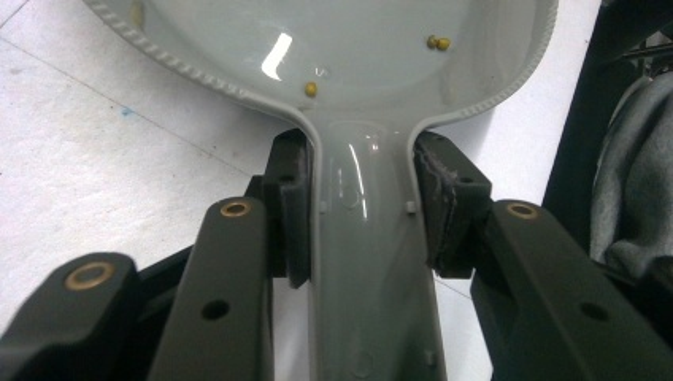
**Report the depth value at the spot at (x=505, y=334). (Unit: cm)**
6.8 cm from the camera.

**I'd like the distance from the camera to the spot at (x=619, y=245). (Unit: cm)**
The depth is 21.7 cm.

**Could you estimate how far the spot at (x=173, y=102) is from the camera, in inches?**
That's 4.5 in.

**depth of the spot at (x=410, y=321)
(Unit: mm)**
Estimated at 82 mm.

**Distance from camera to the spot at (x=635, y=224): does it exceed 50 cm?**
no

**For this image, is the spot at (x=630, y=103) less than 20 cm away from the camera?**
no

